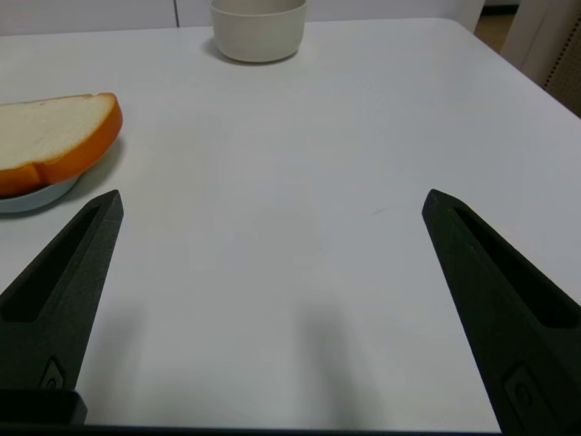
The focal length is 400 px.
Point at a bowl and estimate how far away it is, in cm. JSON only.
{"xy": [257, 23], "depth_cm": 42.2}
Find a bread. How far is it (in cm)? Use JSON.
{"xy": [36, 141], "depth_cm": 26.8}
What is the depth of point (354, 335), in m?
0.195
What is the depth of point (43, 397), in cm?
6.3
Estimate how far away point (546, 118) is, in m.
0.361
